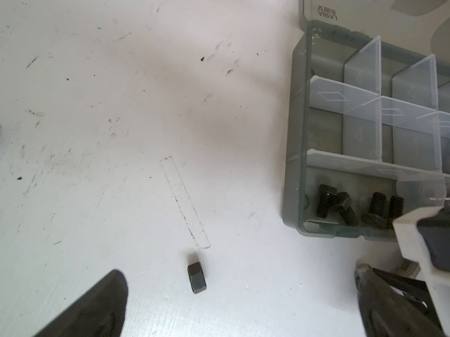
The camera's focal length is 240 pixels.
The remaining forward travel before the fingers are even with the black nut is 71 mm.
The lateral shift required before the jaws line up with the black nut is 39 mm left.
